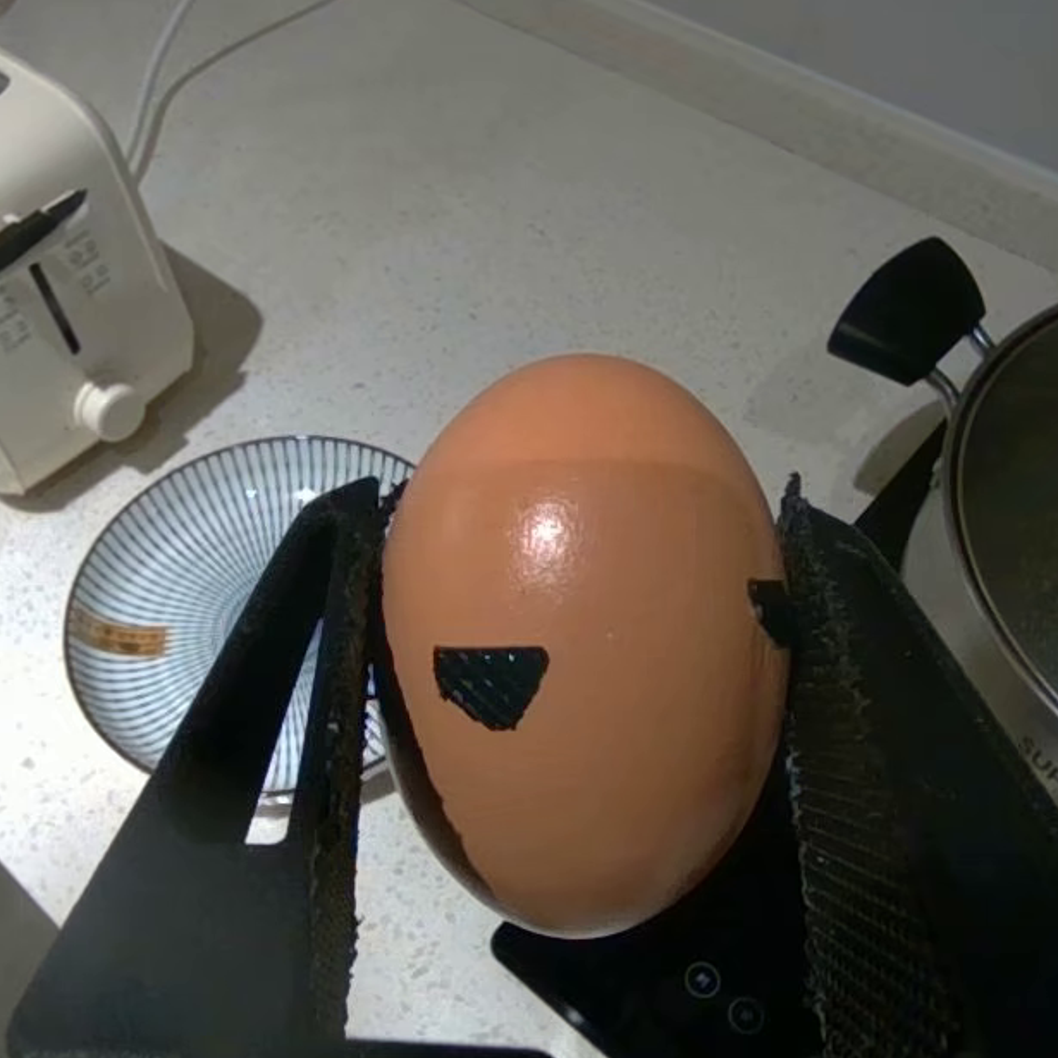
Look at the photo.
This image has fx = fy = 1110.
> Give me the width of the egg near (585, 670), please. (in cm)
3.5 cm
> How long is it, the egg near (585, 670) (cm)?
5.6 cm
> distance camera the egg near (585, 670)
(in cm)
9.2 cm
